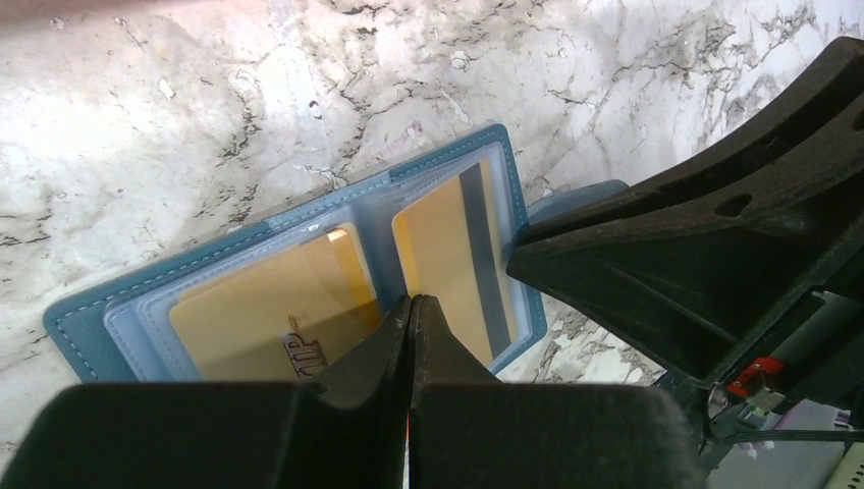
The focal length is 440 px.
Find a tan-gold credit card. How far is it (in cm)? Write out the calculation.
Position in the image: (268, 321)
Edges: (191, 357), (370, 281)
Span in the image = √((370 - 191)² + (357 - 281)²) = 194 px
Real span ≈ 5.5 cm
Distance = focal length · real span / span in the image = 440 · 5.5 / 194 = 12.5 cm
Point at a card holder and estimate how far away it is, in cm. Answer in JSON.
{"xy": [109, 326], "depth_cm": 11.1}
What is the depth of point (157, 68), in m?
0.11
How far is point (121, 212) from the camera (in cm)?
11.4
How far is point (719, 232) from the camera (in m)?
0.13
